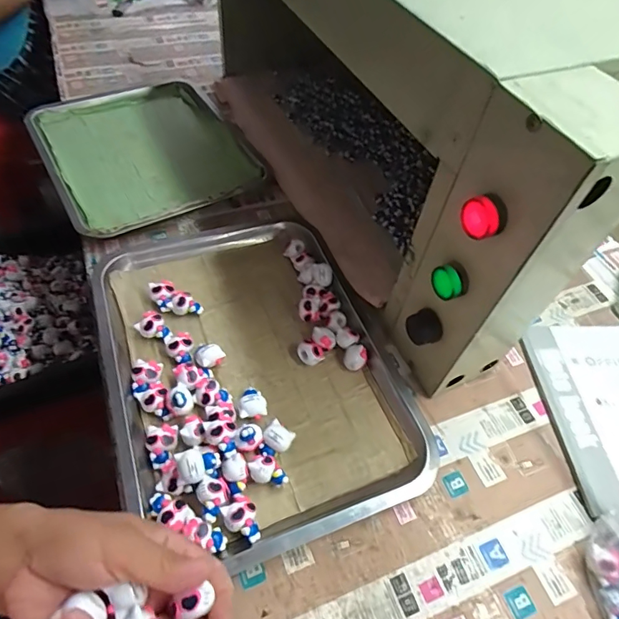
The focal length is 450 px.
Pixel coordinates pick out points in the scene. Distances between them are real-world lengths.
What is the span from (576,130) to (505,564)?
33.0cm

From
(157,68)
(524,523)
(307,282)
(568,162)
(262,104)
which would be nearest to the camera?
(568,162)

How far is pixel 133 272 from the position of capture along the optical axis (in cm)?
49.7

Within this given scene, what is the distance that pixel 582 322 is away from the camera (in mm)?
522

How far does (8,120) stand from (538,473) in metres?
1.234

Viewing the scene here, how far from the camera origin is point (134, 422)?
1.318ft

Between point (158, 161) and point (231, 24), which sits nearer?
point (158, 161)

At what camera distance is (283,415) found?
0.419 meters

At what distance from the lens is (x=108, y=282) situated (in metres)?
0.478

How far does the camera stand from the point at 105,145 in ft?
2.129

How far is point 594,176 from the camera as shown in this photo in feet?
0.772

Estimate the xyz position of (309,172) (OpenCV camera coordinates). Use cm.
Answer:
(0.0, -19.5, 63.7)

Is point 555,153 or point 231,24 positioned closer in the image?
point 555,153

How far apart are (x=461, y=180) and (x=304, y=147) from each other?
0.404m

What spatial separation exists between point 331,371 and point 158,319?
18.1 centimetres

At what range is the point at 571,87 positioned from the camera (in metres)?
0.259

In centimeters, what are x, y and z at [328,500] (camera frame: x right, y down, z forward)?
(1.6, 16.1, 37.8)

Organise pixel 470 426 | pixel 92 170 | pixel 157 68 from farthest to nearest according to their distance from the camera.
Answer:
pixel 157 68 → pixel 92 170 → pixel 470 426

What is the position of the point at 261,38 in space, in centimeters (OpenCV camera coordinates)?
(-7.6, -42.7, 70.7)

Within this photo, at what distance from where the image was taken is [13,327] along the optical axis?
62.6 centimetres

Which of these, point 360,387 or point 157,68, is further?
point 157,68

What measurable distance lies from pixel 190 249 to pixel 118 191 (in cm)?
15.6

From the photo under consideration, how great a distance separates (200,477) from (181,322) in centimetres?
17.3
